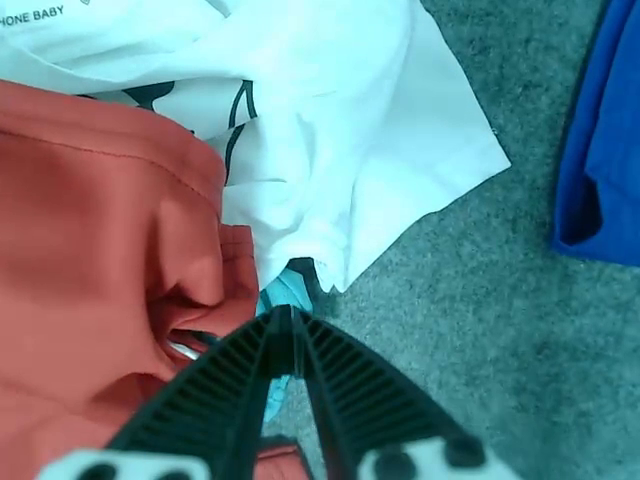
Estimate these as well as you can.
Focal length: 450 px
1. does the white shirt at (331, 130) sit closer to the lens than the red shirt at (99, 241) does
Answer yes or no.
no
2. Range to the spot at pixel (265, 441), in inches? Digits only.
9.3
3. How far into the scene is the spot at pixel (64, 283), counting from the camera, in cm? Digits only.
13.7
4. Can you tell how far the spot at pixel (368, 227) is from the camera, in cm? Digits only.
20.4
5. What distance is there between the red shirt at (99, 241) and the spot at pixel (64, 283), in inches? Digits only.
0.6
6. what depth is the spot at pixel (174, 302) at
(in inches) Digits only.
6.3
